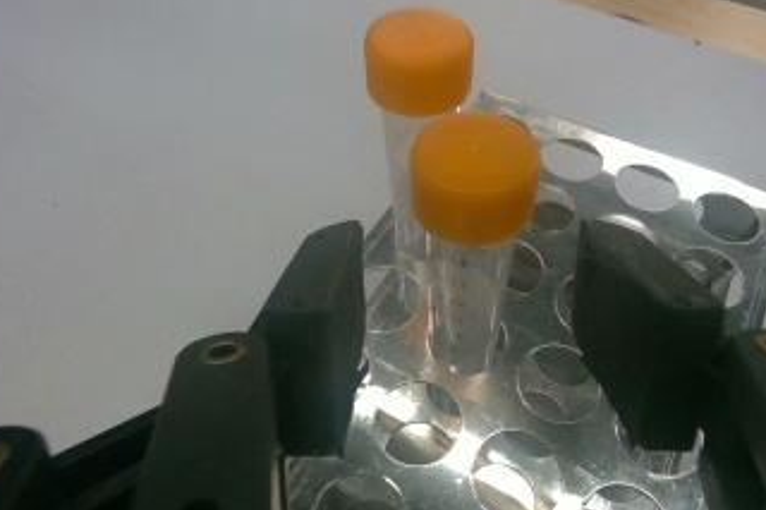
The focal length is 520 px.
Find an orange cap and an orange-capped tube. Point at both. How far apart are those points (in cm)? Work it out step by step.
Orange cap: at (420, 46), depth ≈ 9.4 cm
Orange-capped tube: at (477, 164), depth ≈ 7.8 cm
Difference in the image plane ≈ 2.6 cm
Depth difference = 9.4 − 7.8 = 1.6 cm
Distance = √(difference in the image plane² + depth difference²) = √(2.6² + 1.6²) = 3.1 cm
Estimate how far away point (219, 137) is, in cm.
26.5
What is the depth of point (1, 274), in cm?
21.8
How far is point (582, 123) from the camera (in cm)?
27.6
